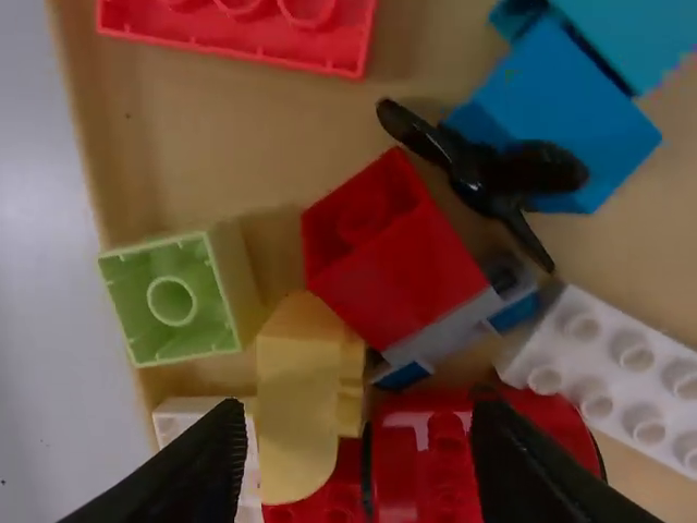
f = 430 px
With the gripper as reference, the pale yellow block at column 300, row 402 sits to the left.
